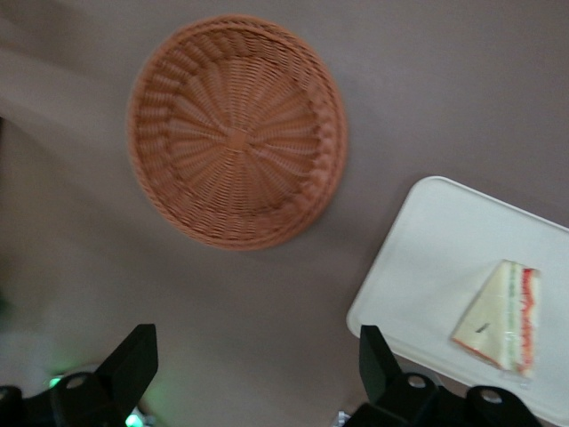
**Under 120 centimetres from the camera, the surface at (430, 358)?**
yes

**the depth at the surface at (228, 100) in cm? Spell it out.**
forty-seven centimetres

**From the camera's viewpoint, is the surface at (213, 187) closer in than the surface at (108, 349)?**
yes

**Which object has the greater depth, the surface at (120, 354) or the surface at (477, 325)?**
the surface at (477, 325)

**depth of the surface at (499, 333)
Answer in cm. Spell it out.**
fifty centimetres

